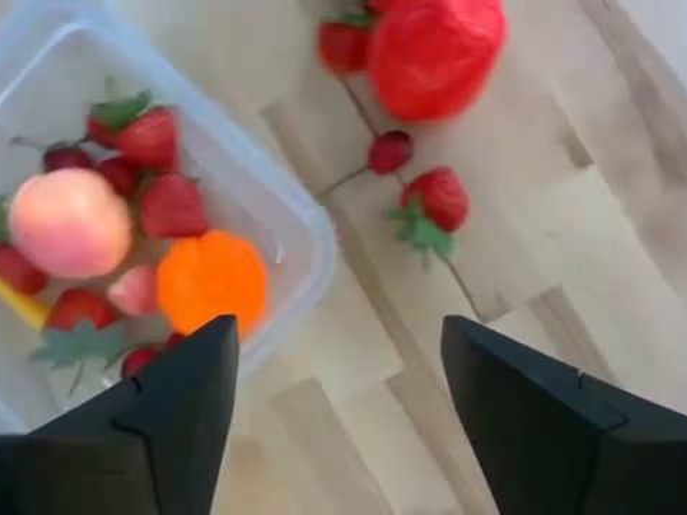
Give the depth of the point at (x=118, y=172) relative to the camera.
22.2 cm
Estimate how far from the lens the point at (x=375, y=364) is.
24.4 cm
Say the depth of the point at (x=232, y=30).
24.2 cm
